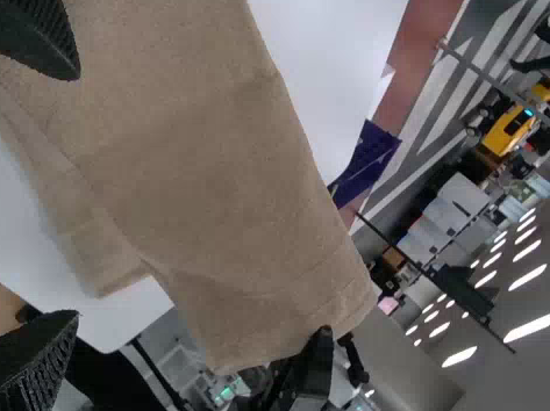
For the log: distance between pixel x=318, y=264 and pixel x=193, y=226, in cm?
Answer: 9.8 cm
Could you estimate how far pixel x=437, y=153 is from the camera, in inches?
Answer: 267.3 in
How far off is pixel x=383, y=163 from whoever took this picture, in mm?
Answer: 2557 mm
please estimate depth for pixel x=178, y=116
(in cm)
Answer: 30.1 cm
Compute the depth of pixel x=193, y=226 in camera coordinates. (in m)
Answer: 0.330 m
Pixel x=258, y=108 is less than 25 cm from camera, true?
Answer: nope
